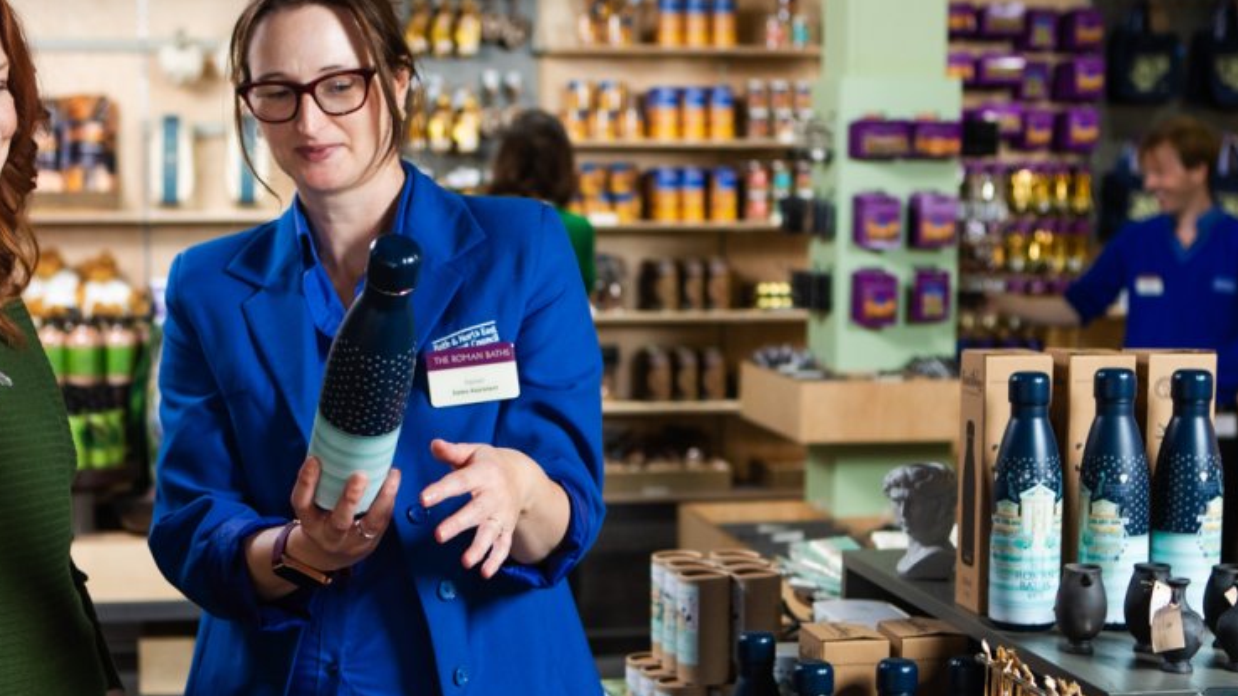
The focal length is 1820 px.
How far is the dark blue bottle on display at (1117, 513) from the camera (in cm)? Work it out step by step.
Opposite edges: (1117, 366), (1109, 626)
Physical span ≈ 31.3 cm
Apparent span = √((1117 - 1109)² + (626 - 366)²) = 260 px
Depth = focal length × physical span / apparent span = 1820 × 31.3 / 260 = 219.1 cm
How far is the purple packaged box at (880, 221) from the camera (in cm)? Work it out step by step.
Opposite edges: (877, 191), (877, 251)
Physical span ≈ 22.0 cm
Apparent span = 251 - 191 = 60 px
Depth = focal length × physical span / apparent span = 1820 × 22.0 / 60 = 667.3 cm
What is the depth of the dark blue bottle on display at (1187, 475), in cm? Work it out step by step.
Opposite edges: (1197, 367), (1197, 611)
Physical span ≈ 29.1 cm
Apparent span = 611 - 367 = 244 px
Depth = focal length × physical span / apparent span = 1820 × 29.1 / 244 = 217.1 cm
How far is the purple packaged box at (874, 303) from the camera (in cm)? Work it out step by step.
Opposite edges: (874, 267), (874, 330)
Physical span ≈ 23.3 cm
Apparent span = 330 - 267 = 63 px
Depth = focal length × physical span / apparent span = 1820 × 23.3 / 63 = 673.1 cm
